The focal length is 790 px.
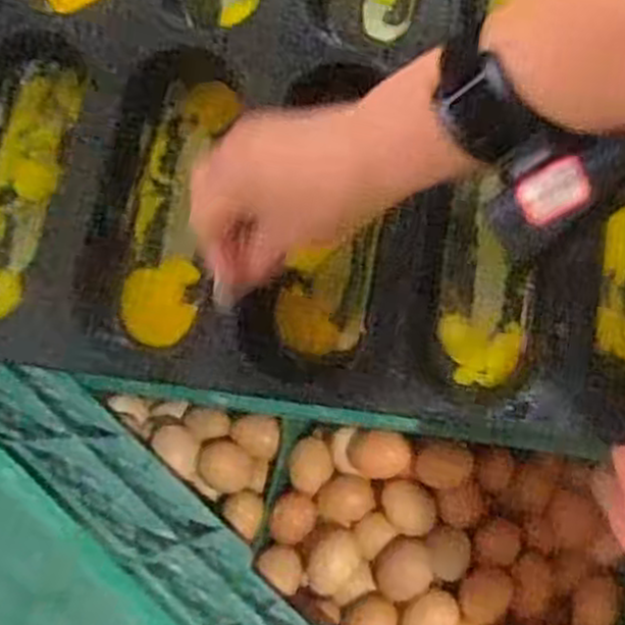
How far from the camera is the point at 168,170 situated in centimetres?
51.9

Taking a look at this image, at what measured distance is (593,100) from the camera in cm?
28.9

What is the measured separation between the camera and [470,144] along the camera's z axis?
1.071ft

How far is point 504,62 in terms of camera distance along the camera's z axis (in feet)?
0.989

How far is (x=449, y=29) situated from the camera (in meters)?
0.454

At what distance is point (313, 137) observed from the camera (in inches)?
14.12

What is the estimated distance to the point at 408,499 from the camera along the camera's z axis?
697mm

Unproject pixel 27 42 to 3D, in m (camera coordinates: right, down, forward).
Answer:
(-0.174, -0.171, 0.528)

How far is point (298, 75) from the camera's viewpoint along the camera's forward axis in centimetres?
47.2

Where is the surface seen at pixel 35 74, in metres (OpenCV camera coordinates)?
(-0.169, -0.152, 0.532)

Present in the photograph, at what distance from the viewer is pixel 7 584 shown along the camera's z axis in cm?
71.1

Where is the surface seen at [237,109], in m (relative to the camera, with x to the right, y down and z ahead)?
(-0.045, -0.129, 0.510)

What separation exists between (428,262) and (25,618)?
44.5cm
